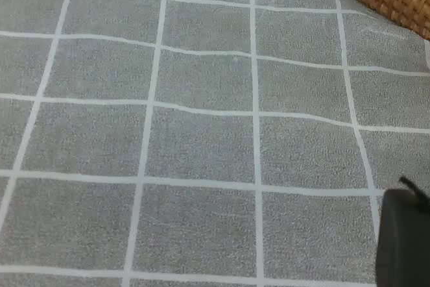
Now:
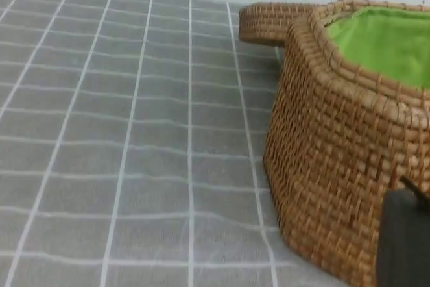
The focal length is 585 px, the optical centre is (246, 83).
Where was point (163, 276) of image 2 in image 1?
[223, 16]
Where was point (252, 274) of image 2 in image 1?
[317, 19]
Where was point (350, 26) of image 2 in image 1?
out of view
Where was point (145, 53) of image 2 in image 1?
out of view
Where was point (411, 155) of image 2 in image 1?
out of view
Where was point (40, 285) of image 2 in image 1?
[97, 15]
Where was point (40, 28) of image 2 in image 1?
out of view
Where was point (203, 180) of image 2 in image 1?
out of view
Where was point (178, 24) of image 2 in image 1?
out of view
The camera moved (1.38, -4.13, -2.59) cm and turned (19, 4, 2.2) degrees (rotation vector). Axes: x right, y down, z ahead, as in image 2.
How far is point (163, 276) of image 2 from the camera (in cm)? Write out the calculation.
Same point in image 1: (223, 16)
Lens distortion: small
Corrected for the turn = (223, 16) rotated by (-19, -4, -2.2) degrees = (182, 214)
Shift in y = 214 - 276 = -62 px
Pixels from centre = 214 - 83 = 131 px
Depth = (focal length * move down - pixels from centre * move ahead) / shift = (585 * (-4.13) - 131 * (-2.59)) / (-62) = (-2416.05 - (-339.29)) / (-62) = -2076.76 / (-62) = 33.5 cm
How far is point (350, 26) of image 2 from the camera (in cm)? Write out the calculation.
Same point in image 1: out of view, so can't triangulate
Depth ~ 44.7 cm
